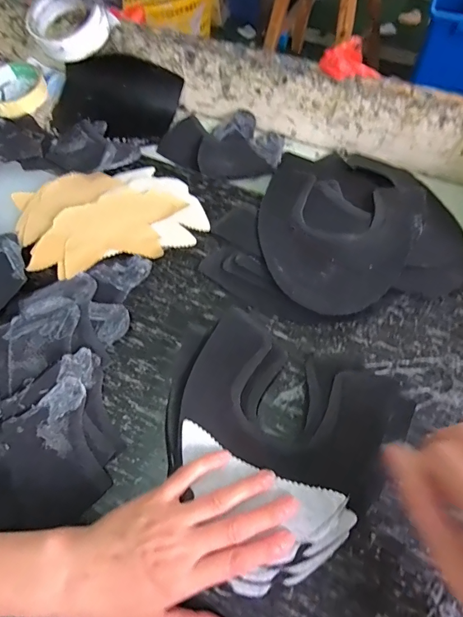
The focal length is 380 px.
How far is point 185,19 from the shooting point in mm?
1597

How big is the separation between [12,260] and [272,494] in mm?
345

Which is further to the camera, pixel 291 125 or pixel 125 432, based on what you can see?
pixel 291 125

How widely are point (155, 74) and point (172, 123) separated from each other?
0.236 ft

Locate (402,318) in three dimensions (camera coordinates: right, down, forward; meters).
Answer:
(0.167, 0.010, 0.372)

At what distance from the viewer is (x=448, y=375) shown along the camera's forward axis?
1.142 feet

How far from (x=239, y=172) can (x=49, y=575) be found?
42.5 cm

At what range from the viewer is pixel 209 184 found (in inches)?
17.78

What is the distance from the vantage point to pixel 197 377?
1.099 ft

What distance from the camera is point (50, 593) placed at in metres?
0.254

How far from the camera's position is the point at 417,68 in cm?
125.4

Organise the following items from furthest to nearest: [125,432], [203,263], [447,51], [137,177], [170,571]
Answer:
[447,51] > [137,177] > [203,263] > [125,432] > [170,571]

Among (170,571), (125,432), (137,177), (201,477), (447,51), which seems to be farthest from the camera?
(447,51)

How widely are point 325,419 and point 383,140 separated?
340mm

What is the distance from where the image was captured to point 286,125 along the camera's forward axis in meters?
0.495

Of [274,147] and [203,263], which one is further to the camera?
[274,147]

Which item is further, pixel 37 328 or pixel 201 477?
pixel 37 328

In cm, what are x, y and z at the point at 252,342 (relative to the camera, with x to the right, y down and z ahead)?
(1.9, 3.1, 35.4)

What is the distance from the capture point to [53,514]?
324mm

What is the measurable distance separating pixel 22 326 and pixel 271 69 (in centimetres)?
39.0

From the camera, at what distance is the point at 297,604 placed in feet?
0.946

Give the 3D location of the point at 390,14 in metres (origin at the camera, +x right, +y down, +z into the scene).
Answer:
(0.855, -1.578, 2.058)

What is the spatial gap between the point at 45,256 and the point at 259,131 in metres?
0.310
